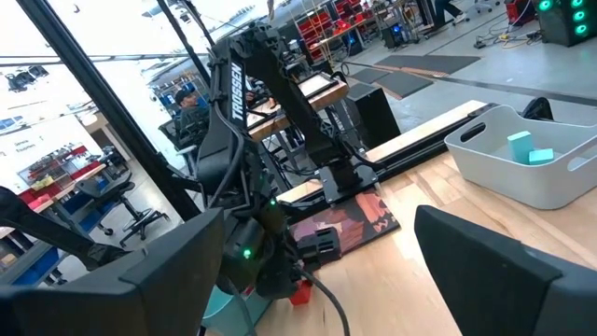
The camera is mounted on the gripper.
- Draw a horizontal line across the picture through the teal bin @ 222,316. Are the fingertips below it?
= no
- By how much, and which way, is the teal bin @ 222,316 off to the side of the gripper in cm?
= left: 12.5
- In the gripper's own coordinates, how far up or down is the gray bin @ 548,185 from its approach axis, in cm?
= down: 10.6
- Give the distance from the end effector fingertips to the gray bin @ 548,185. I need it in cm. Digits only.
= 42.2
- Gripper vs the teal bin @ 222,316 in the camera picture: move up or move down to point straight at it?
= down
